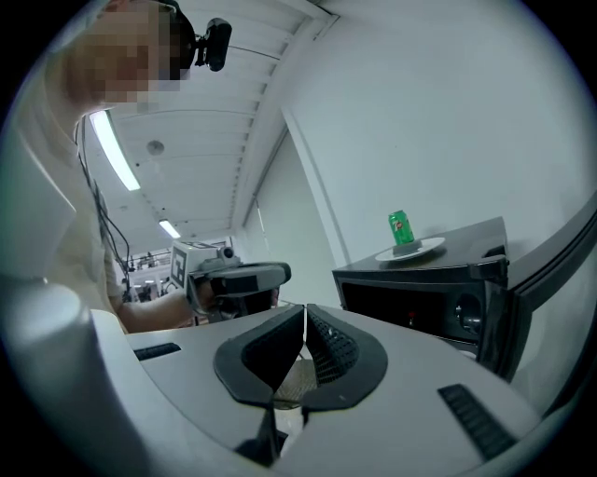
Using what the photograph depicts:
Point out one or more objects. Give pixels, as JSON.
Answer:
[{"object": "plate", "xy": [411, 251]}]

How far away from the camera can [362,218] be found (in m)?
0.675

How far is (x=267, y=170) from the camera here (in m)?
1.957

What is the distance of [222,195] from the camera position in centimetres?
262.6

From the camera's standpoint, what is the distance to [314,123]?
809mm

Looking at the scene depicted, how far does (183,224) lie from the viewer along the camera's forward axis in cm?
288.3

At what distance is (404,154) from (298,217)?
1.099 meters

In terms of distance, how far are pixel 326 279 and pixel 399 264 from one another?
107.1 cm

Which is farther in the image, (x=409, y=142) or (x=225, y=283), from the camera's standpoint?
(x=409, y=142)

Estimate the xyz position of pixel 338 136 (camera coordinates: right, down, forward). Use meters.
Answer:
(0.183, -0.564, 0.691)

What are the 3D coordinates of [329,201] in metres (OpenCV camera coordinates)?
(0.147, -0.209, 0.839)

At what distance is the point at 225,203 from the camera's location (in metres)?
2.944

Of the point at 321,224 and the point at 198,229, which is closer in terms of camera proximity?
the point at 321,224

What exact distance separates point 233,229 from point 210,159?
2.612 meters

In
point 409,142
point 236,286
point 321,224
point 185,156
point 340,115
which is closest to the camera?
point 236,286

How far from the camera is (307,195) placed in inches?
49.55

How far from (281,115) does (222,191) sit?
6.368 feet

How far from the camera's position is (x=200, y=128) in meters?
1.199
